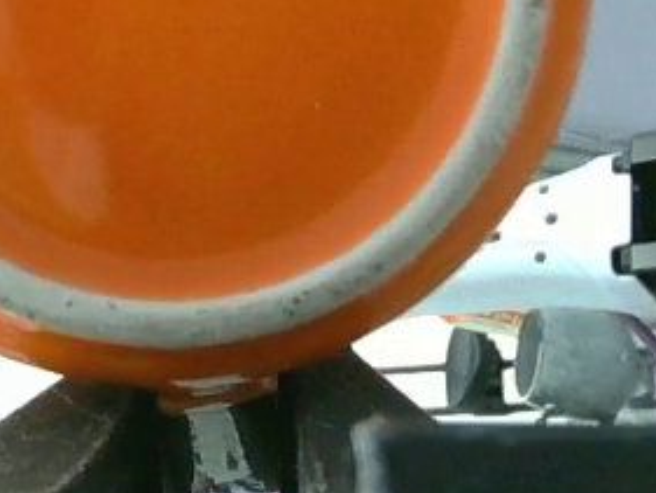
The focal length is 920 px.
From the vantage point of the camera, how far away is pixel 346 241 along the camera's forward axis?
0.098 m

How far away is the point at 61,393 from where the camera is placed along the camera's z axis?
0.092 metres

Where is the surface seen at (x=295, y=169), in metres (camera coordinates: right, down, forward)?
(-0.004, -0.008, 0.099)

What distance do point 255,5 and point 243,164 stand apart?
0.017 metres

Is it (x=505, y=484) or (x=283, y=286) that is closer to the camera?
(x=505, y=484)

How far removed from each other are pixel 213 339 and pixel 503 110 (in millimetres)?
38

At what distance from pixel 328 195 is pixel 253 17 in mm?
21

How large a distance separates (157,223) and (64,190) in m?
0.011

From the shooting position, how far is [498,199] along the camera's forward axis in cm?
9.8

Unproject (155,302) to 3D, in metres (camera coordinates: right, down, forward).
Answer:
(-0.018, 0.006, 0.094)

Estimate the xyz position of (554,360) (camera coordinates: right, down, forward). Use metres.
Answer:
(0.180, 0.090, 0.754)

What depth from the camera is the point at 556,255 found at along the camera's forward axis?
415mm

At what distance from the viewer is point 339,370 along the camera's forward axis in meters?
0.101

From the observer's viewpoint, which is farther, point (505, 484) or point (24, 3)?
point (24, 3)

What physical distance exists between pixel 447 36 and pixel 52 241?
0.154 feet

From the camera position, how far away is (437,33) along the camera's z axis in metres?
0.096

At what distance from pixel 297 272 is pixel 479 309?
15.26 inches

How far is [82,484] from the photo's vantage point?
0.234ft

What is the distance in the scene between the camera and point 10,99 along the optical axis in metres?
0.094

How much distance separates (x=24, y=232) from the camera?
3.71 inches
